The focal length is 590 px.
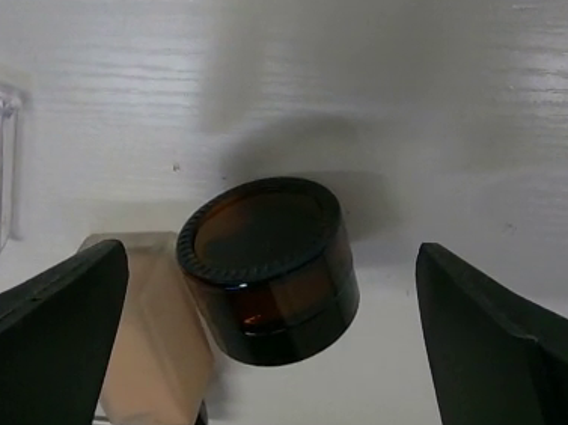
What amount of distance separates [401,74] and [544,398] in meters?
0.095

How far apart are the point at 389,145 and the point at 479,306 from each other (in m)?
0.072

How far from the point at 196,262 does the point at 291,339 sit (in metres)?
0.031

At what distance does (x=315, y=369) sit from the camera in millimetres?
228

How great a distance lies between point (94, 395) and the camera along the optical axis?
13.0 cm

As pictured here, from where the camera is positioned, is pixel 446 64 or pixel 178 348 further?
pixel 178 348

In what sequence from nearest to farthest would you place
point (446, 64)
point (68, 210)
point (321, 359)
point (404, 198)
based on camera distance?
point (446, 64), point (404, 198), point (68, 210), point (321, 359)

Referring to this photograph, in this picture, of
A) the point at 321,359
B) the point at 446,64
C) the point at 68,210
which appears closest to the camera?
the point at 446,64

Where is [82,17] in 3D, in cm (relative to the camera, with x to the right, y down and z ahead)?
(-5.4, -5.2, 15.4)

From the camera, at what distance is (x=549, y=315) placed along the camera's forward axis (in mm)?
96

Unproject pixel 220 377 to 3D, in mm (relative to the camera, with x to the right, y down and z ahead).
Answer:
(-25, 66, 240)

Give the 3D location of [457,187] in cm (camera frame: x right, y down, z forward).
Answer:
(4.9, -0.7, 16.7)

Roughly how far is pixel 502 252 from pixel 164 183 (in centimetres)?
10.5

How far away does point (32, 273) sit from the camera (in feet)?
0.724

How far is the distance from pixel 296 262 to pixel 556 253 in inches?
3.41

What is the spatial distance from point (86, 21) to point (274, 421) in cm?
17.6

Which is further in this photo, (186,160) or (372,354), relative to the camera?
(372,354)

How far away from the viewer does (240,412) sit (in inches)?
9.98

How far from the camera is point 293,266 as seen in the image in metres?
0.139

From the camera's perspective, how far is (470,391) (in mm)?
106

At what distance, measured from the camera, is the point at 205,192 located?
18.4 cm

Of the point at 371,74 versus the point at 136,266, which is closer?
the point at 371,74

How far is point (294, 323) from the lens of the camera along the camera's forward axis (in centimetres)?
14.7
